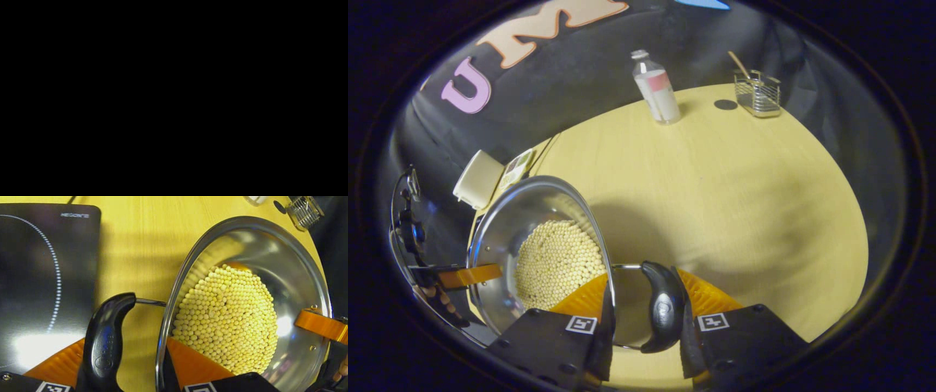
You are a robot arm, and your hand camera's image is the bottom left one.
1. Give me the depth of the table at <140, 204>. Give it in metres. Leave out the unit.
0.263
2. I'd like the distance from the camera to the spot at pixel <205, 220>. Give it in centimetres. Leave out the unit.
30.4
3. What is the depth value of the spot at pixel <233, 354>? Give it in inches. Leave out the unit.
8.1
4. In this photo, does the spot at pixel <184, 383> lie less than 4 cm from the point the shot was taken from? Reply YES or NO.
NO
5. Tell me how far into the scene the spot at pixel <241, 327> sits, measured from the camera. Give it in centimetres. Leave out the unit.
22.1
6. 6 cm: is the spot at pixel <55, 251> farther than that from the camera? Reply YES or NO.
YES
